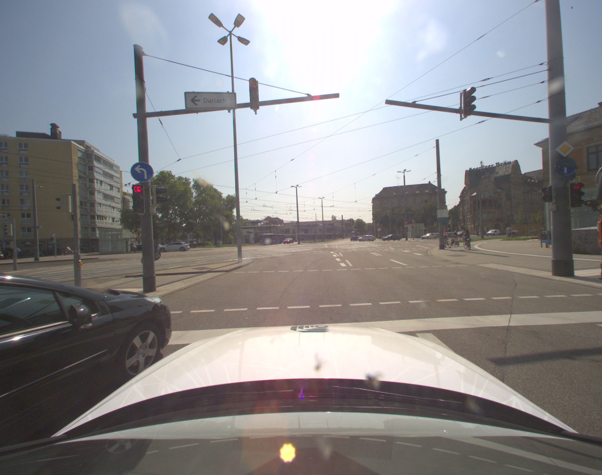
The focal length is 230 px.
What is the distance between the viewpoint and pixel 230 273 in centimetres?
1071

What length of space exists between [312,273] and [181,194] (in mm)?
55268

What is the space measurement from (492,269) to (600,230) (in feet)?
22.1

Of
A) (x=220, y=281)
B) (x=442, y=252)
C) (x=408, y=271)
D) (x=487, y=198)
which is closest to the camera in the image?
(x=220, y=281)

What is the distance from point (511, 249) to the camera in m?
16.9

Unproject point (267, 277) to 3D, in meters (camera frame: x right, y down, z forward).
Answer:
(-1.30, 1.56, 9.13)

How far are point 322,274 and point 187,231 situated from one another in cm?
6162

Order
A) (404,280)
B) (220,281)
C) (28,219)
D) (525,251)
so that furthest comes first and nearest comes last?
1. (28,219)
2. (525,251)
3. (220,281)
4. (404,280)

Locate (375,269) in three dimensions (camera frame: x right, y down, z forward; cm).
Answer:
(349, 149, 1083)

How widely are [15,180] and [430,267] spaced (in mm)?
71626

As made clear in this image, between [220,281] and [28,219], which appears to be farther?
[28,219]

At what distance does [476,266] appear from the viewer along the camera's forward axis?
36.9ft

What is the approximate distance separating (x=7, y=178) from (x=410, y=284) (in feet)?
242

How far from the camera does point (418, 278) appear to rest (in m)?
8.22

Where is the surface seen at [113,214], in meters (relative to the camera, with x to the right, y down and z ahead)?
(-47.92, -5.91, 60.67)

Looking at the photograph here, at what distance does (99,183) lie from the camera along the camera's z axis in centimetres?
5576

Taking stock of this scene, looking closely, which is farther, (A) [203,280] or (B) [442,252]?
(B) [442,252]

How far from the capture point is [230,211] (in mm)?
78872

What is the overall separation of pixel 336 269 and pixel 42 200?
6428cm

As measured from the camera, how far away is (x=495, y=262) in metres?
11.9

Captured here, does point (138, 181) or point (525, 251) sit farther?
point (525, 251)

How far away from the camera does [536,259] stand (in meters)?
11.4

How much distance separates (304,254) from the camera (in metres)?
20.6
